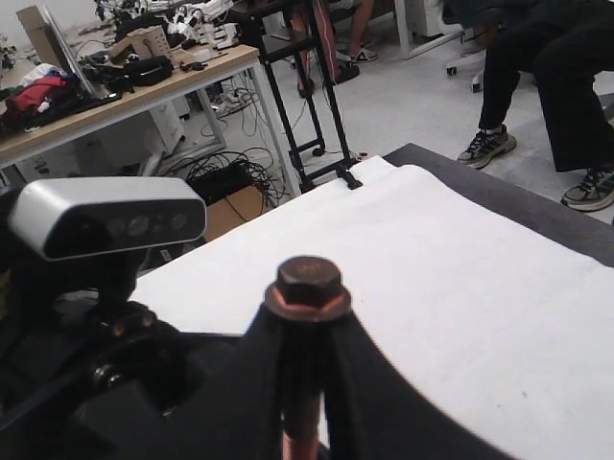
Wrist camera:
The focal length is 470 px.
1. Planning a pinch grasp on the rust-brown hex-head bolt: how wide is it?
Around 0.018 meters.
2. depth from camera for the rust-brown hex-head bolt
Around 0.101 meters.
